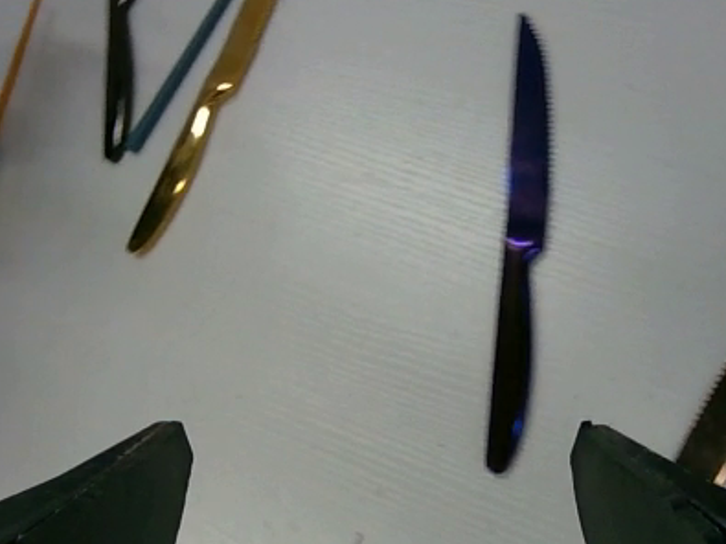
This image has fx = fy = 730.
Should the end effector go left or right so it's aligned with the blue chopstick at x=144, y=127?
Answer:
left
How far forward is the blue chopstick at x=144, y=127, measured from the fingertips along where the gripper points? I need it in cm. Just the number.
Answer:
27.0
